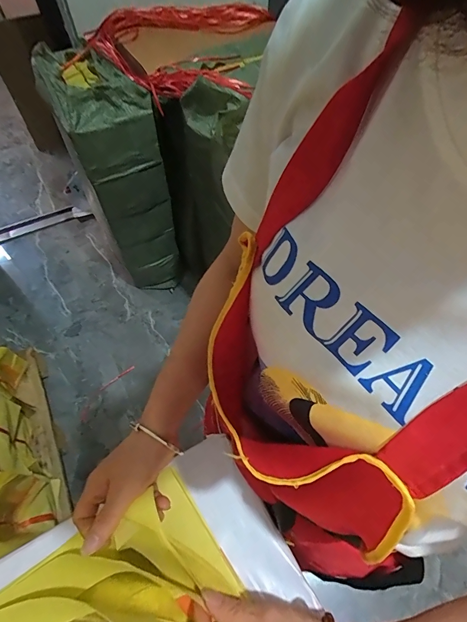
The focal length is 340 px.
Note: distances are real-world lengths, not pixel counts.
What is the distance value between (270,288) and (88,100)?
103.3 cm

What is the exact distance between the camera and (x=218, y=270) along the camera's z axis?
37.2 cm

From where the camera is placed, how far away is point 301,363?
180 mm

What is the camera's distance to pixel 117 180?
109.3 cm

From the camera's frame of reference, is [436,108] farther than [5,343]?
No

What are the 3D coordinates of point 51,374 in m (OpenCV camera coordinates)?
(-0.739, 0.259, 1.374)

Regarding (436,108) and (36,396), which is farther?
(36,396)

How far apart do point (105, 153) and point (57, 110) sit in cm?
22.4

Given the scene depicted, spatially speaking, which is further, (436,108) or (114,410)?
(114,410)

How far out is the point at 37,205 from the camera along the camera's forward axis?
2016 mm

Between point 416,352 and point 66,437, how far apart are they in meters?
1.361

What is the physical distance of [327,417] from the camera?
182 mm

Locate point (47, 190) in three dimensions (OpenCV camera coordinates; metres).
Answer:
(-1.132, -0.731, 2.061)

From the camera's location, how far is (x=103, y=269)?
178.3 cm

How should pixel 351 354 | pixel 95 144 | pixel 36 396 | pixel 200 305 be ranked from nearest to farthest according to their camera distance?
pixel 351 354 → pixel 200 305 → pixel 95 144 → pixel 36 396

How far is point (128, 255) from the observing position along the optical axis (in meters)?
1.434

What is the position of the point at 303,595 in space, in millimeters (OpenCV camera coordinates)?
(66, 267, 318)

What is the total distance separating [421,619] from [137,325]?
4.760 feet

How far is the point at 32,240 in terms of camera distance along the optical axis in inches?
74.02

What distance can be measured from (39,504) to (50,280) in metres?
1.075

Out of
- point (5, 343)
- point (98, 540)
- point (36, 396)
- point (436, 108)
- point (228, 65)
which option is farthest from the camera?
point (5, 343)

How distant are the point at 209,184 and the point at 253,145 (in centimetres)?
117.0

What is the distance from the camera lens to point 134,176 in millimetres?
1127
